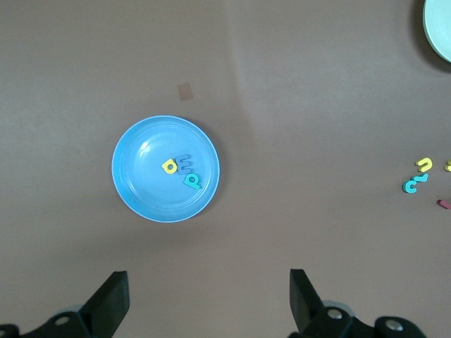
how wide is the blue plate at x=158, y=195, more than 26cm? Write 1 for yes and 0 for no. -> 0
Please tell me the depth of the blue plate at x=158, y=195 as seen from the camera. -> 0.526m.
